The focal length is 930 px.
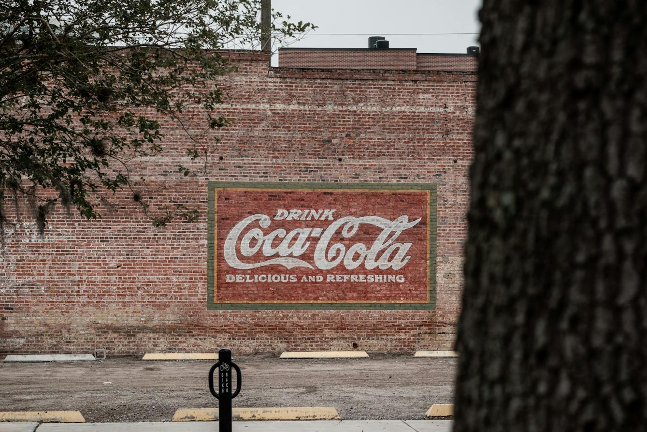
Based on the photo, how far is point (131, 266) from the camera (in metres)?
21.6

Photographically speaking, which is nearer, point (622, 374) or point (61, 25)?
point (622, 374)

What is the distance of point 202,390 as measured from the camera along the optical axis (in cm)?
1582

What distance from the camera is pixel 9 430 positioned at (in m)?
11.5

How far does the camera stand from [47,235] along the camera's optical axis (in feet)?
70.2

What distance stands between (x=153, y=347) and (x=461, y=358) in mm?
20233

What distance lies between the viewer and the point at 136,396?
15084 millimetres

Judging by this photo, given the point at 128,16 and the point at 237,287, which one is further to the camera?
the point at 237,287

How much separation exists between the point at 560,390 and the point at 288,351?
2038cm

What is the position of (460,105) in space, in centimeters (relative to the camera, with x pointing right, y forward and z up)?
(332, 2251, 266)

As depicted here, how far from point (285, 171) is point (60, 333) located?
20.9 ft

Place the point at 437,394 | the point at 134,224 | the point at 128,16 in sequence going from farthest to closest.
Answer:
the point at 134,224
the point at 437,394
the point at 128,16

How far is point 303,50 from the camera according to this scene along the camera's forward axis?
6105cm

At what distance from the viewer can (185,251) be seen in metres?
21.7

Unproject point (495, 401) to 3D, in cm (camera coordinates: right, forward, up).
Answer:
(35, 188, -38)

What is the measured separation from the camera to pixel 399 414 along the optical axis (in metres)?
13.3

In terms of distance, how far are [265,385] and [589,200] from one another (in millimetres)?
15050

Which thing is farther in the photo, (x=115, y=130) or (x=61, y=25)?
(x=115, y=130)

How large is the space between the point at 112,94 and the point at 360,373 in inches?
371

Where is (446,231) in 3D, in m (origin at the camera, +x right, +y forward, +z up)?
(2.98, 22.45, -0.37)

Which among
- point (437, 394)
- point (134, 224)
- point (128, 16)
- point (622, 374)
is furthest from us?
point (134, 224)

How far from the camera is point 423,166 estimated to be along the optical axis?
22.3 metres

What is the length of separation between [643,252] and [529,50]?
1.53ft
